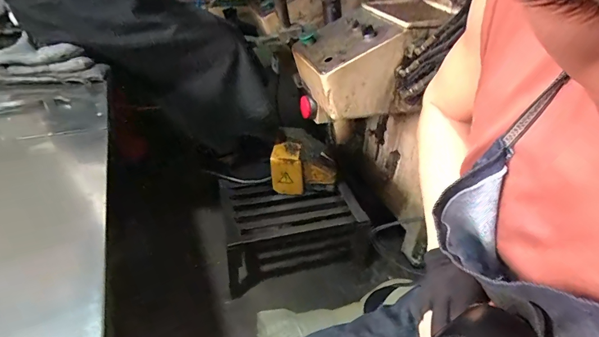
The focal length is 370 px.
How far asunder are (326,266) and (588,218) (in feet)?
4.071

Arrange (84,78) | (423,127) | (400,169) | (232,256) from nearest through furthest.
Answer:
(423,127), (84,78), (232,256), (400,169)

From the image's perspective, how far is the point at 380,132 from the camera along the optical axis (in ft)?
4.473

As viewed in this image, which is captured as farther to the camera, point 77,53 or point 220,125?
point 220,125

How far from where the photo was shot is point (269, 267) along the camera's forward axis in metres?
1.315

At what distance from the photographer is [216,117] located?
132.0 centimetres

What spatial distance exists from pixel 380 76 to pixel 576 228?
0.697m

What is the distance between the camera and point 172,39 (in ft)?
3.487

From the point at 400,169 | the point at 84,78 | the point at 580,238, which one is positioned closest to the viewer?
the point at 580,238

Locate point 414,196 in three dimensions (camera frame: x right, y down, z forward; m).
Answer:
(0.405, 0.098, 1.289)

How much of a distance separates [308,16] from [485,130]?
1156 millimetres

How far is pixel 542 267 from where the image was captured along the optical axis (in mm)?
257

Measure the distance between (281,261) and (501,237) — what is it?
110.8cm

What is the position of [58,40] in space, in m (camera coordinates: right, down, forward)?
(-0.566, -0.301, 0.857)

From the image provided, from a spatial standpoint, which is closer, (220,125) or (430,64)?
(430,64)

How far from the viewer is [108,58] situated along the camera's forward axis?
93.8 centimetres

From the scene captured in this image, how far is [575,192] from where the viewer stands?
0.226 metres

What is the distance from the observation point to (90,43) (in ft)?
2.834

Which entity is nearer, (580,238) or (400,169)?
(580,238)

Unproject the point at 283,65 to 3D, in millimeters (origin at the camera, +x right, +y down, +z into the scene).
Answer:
(-63, -402, 1434)

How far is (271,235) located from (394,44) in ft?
2.198

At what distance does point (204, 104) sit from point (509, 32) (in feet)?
3.572

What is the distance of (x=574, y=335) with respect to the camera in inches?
8.62
